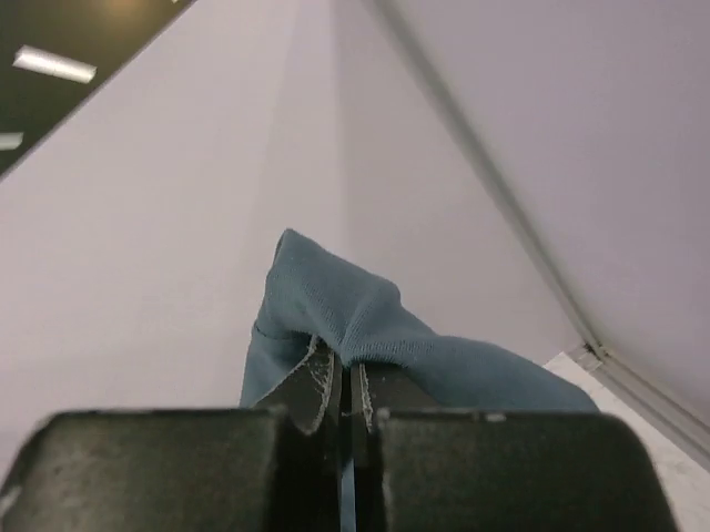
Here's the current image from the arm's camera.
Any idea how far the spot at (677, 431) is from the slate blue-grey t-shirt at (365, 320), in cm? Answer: Close to 78.8 cm.
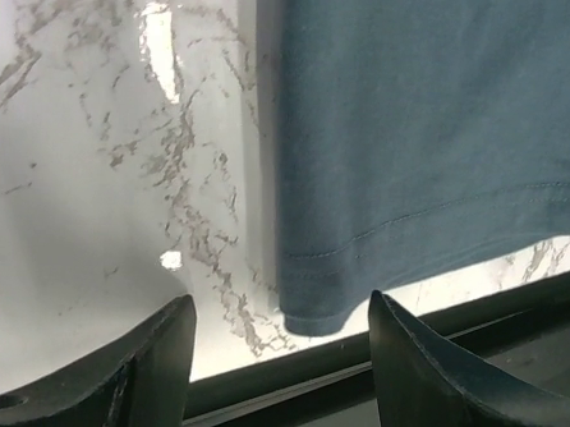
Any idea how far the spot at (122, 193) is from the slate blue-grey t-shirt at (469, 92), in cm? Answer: Close to 11.8 cm.
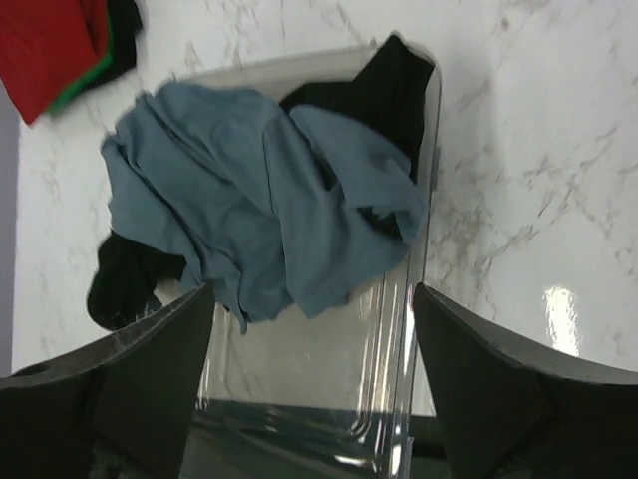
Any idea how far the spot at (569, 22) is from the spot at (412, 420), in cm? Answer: Close to 38.5 cm.
